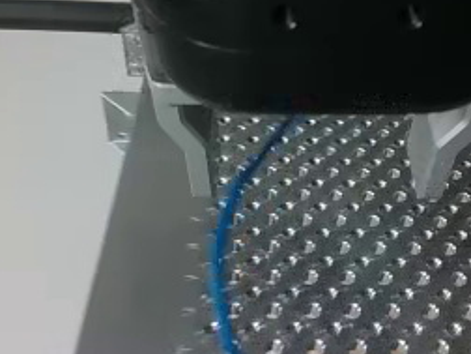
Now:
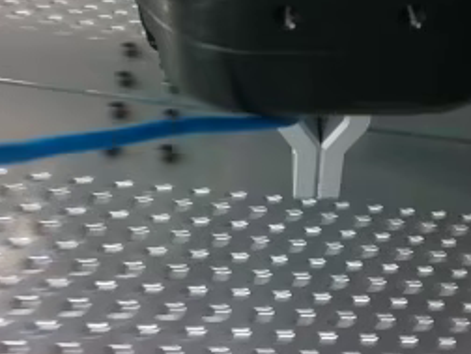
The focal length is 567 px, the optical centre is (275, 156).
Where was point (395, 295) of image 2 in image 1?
out of view
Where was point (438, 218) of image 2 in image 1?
out of view
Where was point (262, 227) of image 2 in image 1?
out of view
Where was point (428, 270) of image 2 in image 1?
out of view
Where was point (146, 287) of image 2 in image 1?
out of view
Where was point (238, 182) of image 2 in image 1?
out of view
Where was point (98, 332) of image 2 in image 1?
out of view
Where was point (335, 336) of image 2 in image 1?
out of view
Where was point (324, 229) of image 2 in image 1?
out of view
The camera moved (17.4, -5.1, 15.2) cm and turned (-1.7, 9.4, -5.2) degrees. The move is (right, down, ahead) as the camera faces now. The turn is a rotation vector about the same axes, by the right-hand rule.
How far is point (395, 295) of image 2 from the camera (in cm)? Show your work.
In image 1: out of view, so can't triangulate
Depth ≈ 28.3 cm
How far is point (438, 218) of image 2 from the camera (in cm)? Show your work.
In image 1: out of view, so can't triangulate
Depth ≈ 33.1 cm
